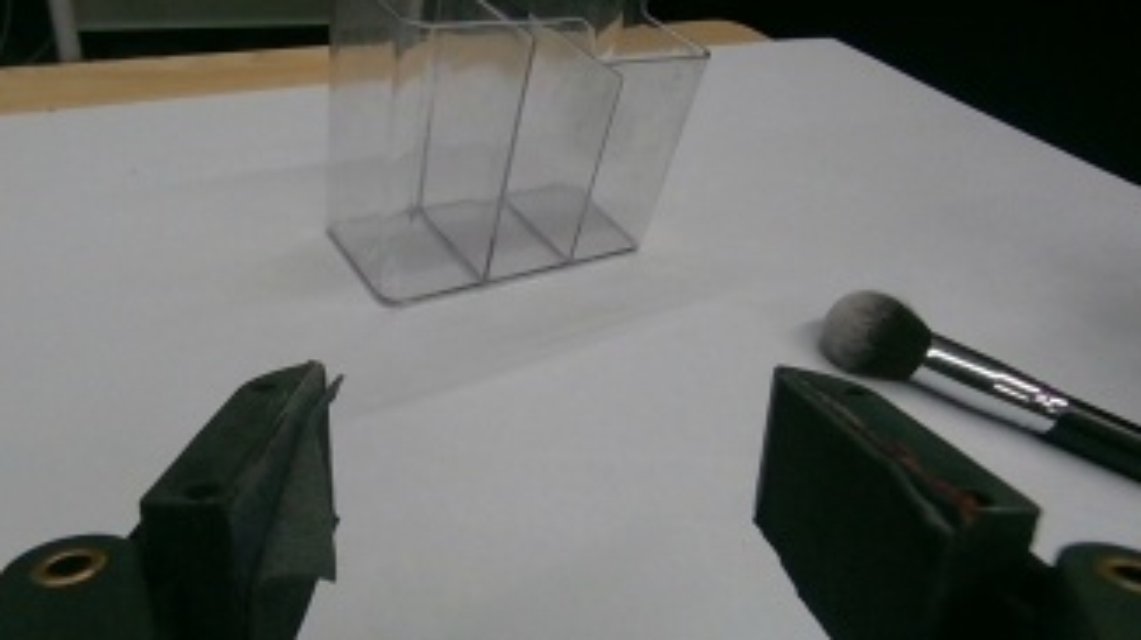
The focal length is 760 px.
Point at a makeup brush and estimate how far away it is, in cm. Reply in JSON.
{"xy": [883, 340], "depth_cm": 28.6}
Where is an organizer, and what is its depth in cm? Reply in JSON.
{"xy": [512, 96], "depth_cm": 24.1}
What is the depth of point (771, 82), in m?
0.526
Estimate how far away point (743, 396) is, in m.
0.276
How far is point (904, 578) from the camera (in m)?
0.074
